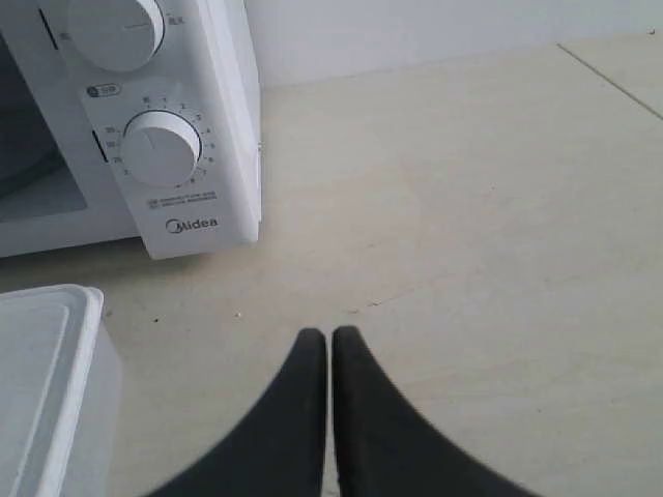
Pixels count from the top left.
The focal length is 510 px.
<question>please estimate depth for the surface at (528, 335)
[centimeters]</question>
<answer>31.0 centimeters from the camera.</answer>
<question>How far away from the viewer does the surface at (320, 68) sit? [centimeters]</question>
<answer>About 63.1 centimeters.</answer>
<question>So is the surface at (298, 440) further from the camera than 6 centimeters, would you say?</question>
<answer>yes</answer>
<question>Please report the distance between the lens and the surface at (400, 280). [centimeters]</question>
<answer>Roughly 35.9 centimeters.</answer>
